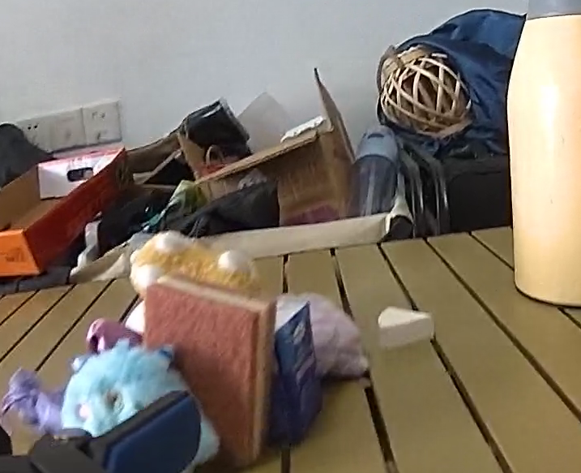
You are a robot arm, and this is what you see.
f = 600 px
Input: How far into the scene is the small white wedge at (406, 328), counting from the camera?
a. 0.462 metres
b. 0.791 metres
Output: a. 0.462 metres
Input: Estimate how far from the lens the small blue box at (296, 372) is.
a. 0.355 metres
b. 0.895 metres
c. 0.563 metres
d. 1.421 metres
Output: a. 0.355 metres
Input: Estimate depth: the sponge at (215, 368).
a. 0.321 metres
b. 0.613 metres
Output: a. 0.321 metres
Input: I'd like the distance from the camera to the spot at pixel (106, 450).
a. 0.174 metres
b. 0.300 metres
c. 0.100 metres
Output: c. 0.100 metres
